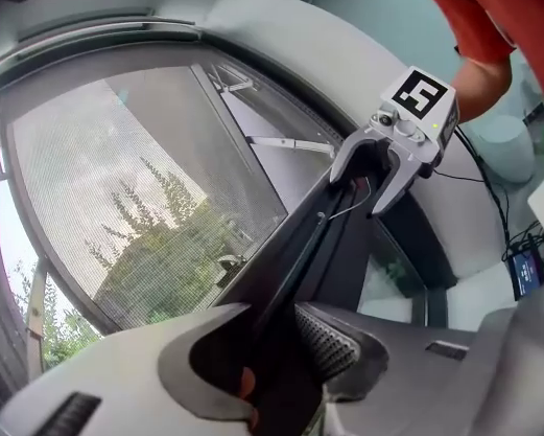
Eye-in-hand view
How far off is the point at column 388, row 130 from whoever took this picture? About 164 mm
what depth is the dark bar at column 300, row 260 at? About 125 mm
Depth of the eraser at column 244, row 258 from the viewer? I can't answer that: there isn't an eraser in the photo.
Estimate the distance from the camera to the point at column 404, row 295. About 599 mm
